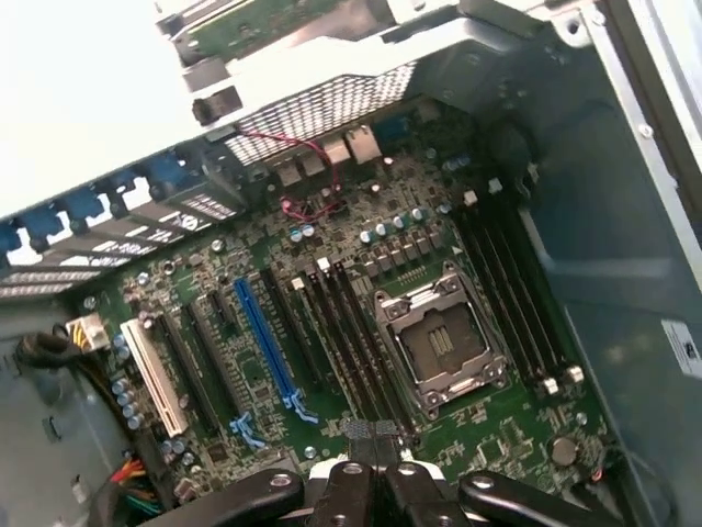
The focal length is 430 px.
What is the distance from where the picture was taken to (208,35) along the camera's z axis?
0.268 m

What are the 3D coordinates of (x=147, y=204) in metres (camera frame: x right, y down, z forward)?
(-0.099, -0.031, 0.211)

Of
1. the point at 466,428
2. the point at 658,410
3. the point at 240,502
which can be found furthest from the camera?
the point at 466,428

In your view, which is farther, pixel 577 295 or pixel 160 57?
pixel 160 57

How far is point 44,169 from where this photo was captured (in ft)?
0.529

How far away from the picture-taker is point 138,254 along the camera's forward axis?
29.7 cm

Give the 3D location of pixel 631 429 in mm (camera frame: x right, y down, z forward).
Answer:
(197, 113, 299)

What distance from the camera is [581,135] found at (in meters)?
0.220

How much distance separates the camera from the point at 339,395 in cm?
31.7

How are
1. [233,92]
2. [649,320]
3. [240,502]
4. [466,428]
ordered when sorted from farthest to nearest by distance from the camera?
1. [466,428]
2. [649,320]
3. [233,92]
4. [240,502]

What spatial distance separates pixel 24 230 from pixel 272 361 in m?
0.167

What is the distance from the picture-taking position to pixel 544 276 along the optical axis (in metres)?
0.324

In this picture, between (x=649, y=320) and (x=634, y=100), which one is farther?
(x=649, y=320)

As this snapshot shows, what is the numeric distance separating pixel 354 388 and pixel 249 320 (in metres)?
0.091

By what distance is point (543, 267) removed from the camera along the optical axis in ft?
1.057

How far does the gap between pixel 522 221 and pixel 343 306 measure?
5.85 inches

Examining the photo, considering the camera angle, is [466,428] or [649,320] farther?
[466,428]

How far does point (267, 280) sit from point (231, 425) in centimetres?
10.4

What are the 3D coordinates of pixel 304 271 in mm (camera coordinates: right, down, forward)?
(-33, 2, 315)

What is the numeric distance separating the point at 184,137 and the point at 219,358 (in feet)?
0.621

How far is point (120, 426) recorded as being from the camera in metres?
0.309

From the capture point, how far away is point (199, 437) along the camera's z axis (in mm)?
313

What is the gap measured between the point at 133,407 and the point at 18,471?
86mm
